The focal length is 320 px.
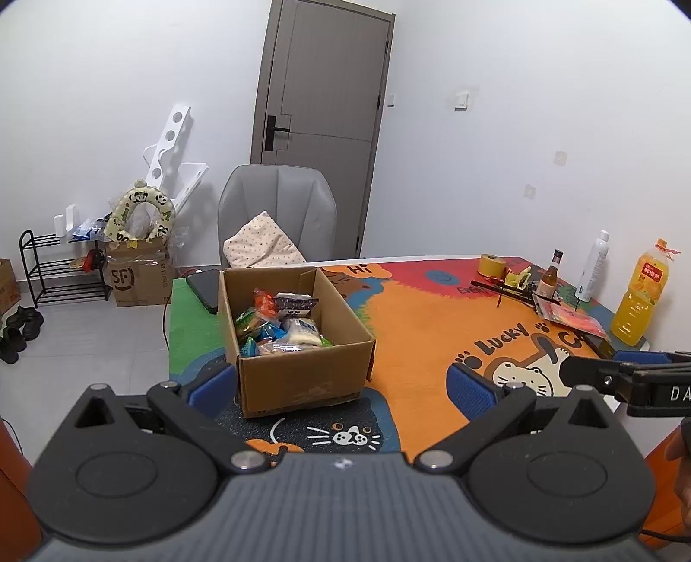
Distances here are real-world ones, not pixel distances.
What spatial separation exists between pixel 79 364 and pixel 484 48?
259.0 cm

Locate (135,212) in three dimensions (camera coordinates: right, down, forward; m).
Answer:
(-1.156, -0.429, 1.509)

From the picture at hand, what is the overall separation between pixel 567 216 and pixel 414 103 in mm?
1236

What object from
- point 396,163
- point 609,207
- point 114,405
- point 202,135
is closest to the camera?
point 114,405

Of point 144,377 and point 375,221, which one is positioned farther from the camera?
point 375,221

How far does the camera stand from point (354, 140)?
2.14 m

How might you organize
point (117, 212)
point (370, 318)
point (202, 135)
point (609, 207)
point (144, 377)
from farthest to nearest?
point (202, 135) → point (117, 212) → point (144, 377) → point (609, 207) → point (370, 318)

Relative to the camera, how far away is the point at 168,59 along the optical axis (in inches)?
54.52

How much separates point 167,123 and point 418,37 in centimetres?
167.0

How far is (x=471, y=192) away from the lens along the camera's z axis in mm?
1434

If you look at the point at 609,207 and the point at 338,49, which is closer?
the point at 609,207

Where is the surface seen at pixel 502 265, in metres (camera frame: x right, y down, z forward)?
(0.465, -0.068, 0.852)

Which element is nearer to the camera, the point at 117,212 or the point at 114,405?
the point at 114,405

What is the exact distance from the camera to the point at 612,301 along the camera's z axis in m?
0.82

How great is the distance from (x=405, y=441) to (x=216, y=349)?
0.30 metres

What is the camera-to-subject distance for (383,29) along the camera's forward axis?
177.4cm

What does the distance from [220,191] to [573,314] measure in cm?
201.8

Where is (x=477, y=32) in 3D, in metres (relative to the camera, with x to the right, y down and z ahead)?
(0.699, -1.317, 1.144)

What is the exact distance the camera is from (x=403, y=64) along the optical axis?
176.8 cm

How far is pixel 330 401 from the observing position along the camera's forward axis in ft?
1.28

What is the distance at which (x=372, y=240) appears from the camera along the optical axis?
7.826 ft

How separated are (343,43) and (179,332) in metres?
2.19

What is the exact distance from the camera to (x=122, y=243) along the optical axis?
59.30 inches
